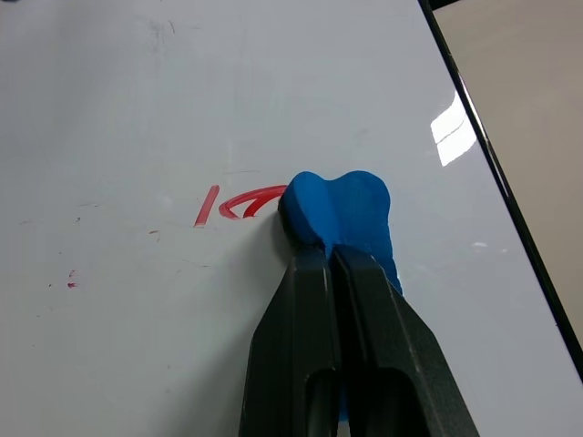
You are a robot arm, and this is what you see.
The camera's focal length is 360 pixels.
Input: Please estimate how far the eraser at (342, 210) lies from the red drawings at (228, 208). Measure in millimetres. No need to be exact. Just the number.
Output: 41
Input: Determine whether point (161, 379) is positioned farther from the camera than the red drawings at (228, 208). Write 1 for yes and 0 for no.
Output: 0
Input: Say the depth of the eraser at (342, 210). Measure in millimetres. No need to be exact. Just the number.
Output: 113
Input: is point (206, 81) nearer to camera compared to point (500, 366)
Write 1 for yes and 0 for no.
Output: 0
